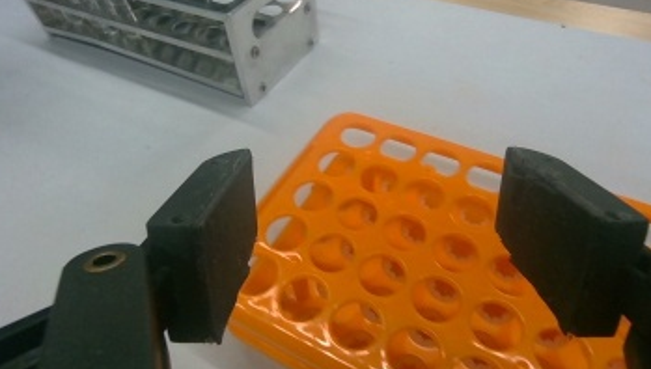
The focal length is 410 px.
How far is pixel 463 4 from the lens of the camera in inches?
16.91

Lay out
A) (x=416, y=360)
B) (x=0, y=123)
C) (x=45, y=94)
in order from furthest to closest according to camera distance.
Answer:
(x=45, y=94), (x=0, y=123), (x=416, y=360)

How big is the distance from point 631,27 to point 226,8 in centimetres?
38.6

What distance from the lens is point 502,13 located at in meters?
0.412

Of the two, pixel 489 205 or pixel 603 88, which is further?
pixel 603 88

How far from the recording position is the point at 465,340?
5.45 inches

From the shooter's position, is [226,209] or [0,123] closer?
[226,209]

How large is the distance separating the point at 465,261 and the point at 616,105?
21.4 cm

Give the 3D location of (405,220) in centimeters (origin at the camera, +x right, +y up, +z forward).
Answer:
(3.5, -1.6, 17.4)

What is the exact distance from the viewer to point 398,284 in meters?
0.157

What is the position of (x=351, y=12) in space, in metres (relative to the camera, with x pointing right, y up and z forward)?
(0.026, 0.169, 0.393)

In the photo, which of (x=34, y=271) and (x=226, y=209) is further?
(x=34, y=271)

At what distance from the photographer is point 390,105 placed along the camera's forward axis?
0.976 feet

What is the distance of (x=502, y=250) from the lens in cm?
16.0

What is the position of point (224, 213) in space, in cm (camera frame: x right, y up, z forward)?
(-2.0, -0.6, 8.1)

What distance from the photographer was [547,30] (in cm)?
34.9

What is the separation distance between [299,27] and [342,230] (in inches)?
8.38

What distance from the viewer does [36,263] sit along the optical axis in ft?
0.761

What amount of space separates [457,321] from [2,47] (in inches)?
18.11

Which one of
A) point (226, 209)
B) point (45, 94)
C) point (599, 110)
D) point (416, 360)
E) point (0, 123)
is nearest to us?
point (226, 209)

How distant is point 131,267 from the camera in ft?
0.223

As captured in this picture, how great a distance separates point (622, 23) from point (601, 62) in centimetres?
11.8

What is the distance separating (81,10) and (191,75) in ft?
0.368
